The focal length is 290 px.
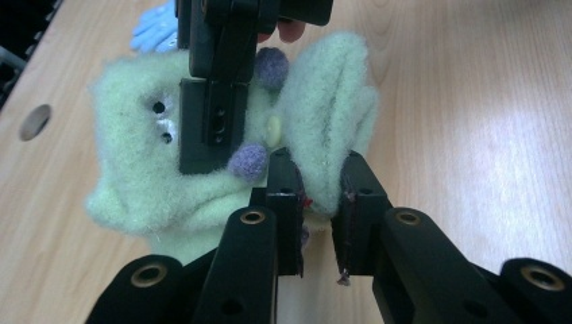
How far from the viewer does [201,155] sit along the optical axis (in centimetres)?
9.9

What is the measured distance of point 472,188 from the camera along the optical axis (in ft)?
0.533

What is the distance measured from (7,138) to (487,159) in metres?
0.491

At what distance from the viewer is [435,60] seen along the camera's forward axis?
0.201m

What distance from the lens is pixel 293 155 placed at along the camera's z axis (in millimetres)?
94

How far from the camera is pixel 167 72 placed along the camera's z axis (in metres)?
0.100

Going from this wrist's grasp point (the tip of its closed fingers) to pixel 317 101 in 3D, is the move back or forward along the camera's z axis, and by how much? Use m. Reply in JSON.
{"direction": "back", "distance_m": 0.025}

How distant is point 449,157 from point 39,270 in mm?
332

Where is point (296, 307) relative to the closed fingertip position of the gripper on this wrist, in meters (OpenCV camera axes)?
(-0.004, 0.076, 0.056)

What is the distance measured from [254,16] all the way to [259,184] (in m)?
0.053

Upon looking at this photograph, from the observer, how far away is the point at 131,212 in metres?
0.091

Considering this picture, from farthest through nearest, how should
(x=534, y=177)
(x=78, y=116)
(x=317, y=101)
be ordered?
(x=78, y=116) > (x=534, y=177) > (x=317, y=101)

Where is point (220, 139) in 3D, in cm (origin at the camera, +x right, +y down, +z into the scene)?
(-2.2, -0.7, 9.7)

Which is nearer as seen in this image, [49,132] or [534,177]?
[534,177]

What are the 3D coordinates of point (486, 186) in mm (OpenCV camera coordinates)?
(111, 14, 160)

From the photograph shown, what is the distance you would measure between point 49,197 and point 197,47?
0.958 ft

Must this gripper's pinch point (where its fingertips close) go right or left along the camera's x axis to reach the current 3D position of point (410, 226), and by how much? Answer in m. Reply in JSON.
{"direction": "right", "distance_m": 0.020}

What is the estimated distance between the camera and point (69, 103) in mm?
336

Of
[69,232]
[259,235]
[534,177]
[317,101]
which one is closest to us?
[259,235]

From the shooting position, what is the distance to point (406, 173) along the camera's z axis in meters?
0.178

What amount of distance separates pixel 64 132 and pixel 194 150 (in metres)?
0.306

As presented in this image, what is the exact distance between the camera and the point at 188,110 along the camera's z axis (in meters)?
0.093

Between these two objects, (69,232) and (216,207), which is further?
(69,232)

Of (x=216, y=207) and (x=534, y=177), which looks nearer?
(x=216, y=207)

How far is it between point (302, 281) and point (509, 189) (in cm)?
12.5

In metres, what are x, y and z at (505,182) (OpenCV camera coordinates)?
(0.119, 0.011, 0.158)

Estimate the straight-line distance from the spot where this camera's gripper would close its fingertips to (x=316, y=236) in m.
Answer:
0.078
